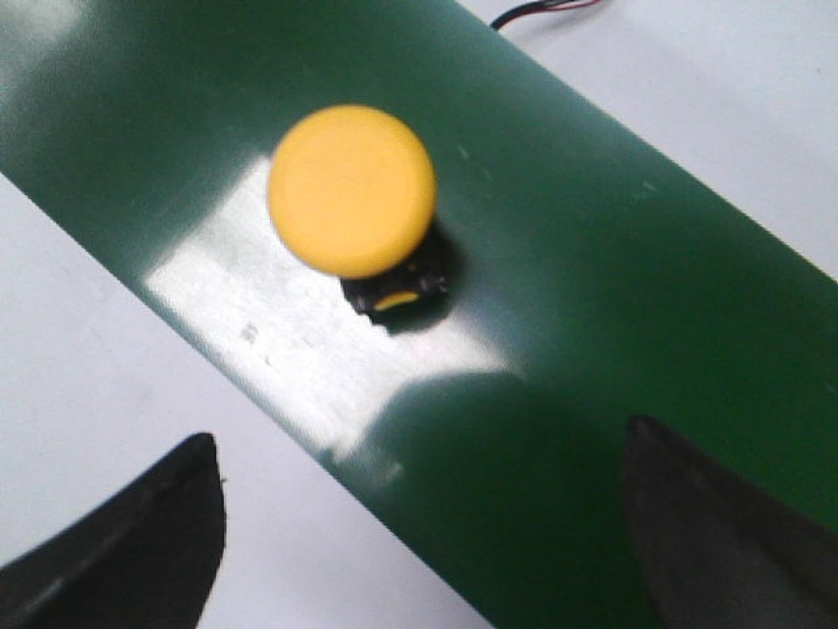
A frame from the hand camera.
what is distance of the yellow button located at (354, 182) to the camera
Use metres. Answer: 0.146
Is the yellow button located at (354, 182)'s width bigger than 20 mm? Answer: yes
